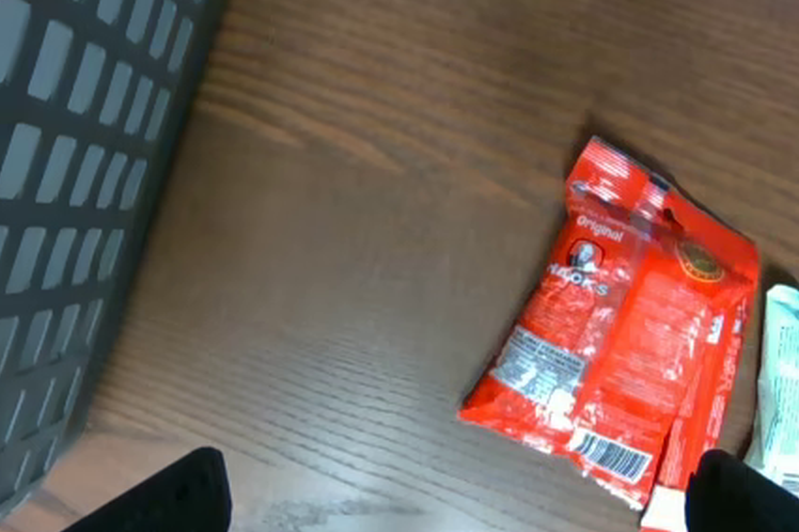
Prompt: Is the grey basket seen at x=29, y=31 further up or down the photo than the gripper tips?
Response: up

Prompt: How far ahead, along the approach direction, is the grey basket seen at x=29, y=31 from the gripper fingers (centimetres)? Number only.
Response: 13.1

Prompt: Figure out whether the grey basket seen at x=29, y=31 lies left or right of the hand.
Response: left

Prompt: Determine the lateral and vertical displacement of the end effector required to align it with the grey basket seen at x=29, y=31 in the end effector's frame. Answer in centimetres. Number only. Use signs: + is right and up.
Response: [-13.3, 5.6]

